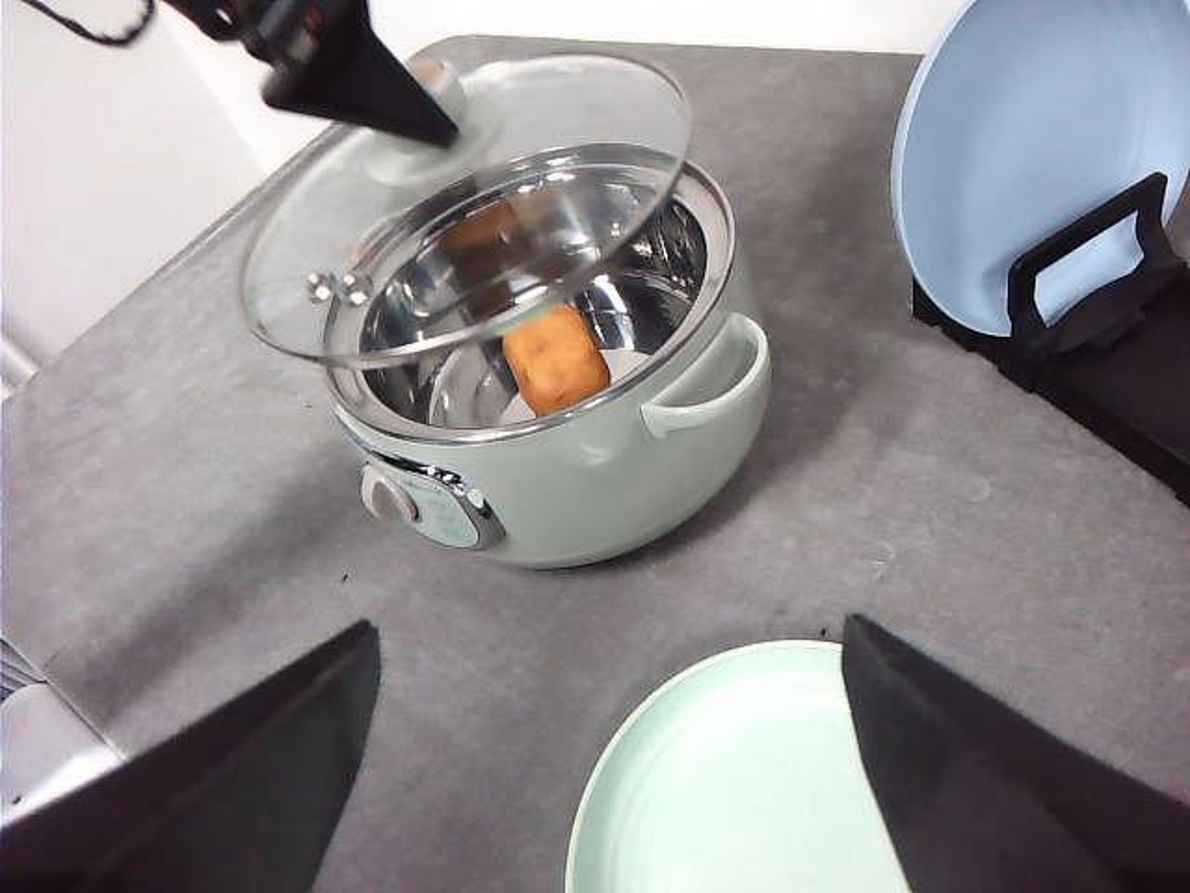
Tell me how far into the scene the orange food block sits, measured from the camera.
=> ~47.2 centimeters.
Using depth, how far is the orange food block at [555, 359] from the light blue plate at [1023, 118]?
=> ~28.8 centimeters.
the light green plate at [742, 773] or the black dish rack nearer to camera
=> The light green plate.
